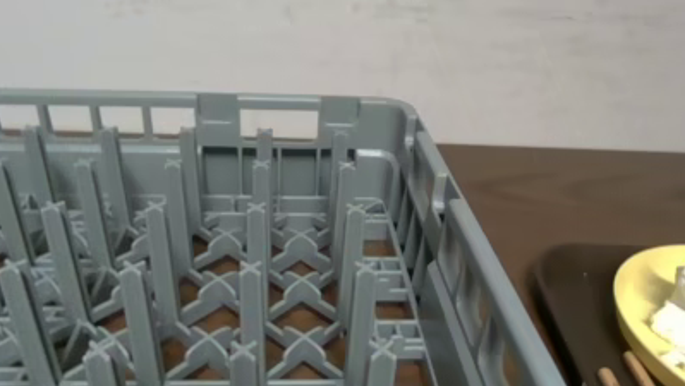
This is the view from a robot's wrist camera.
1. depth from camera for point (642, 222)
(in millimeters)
Somewhere near 501 millimeters.
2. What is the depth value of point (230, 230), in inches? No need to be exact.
Approximately 16 inches.
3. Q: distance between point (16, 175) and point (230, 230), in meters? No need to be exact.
approx 0.18 meters
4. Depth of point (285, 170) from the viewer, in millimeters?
Depth: 458 millimeters.
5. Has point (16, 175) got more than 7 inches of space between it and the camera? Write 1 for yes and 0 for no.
1
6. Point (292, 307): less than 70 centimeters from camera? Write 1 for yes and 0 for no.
1
